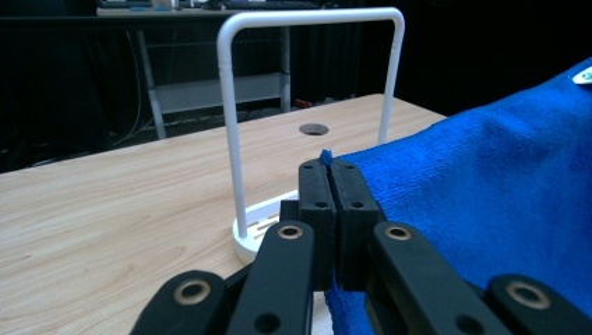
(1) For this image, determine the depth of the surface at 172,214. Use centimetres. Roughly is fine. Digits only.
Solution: 32
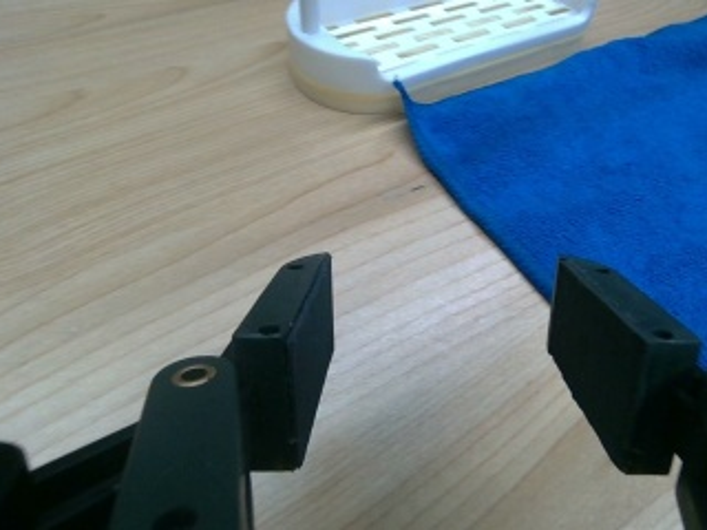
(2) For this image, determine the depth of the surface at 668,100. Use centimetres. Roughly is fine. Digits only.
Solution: 21
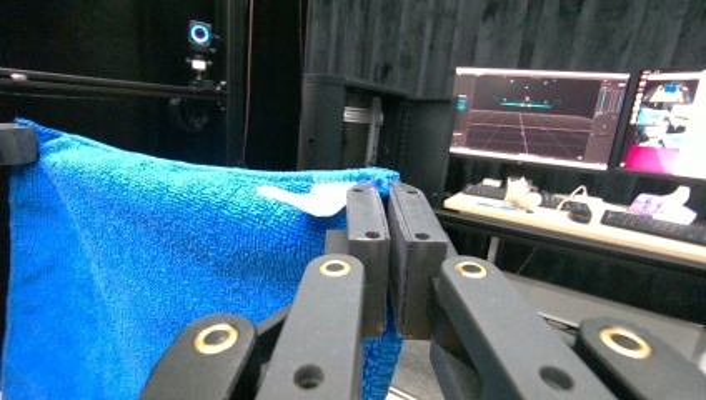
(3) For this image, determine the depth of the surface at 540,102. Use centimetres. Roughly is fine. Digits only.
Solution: 137
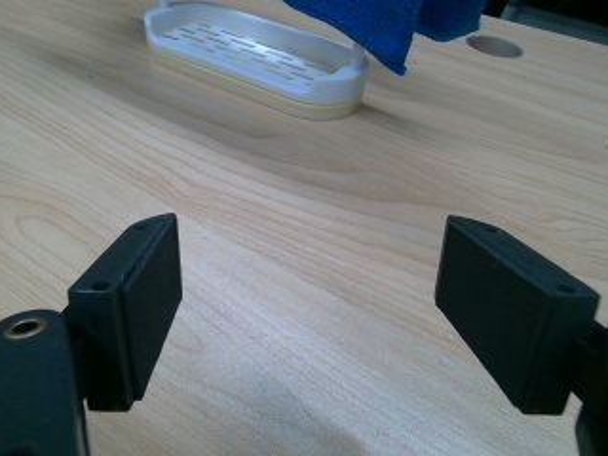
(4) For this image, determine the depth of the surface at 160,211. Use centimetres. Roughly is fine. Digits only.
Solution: 18
